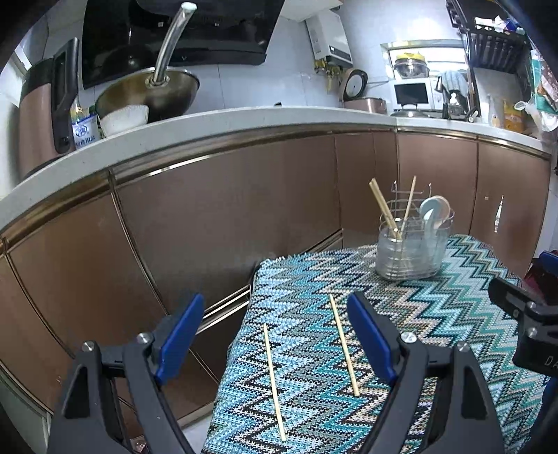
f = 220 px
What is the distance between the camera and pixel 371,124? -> approximately 0.698 m
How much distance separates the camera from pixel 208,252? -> approximately 0.404 m
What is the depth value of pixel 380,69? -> approximately 1.130 m
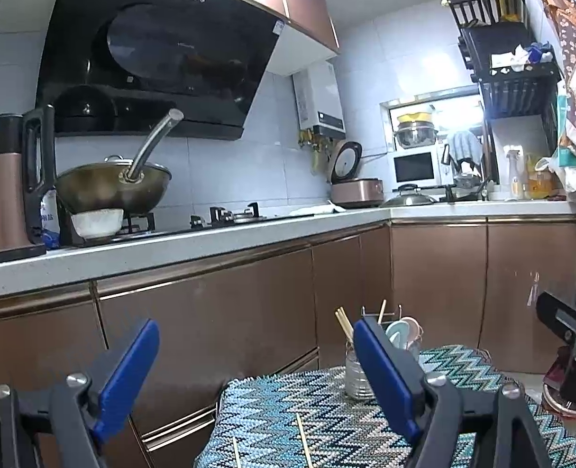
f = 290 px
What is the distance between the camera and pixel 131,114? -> approximately 0.859 m
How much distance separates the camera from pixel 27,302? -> approximately 0.293 m
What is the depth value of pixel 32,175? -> approximately 0.338 m
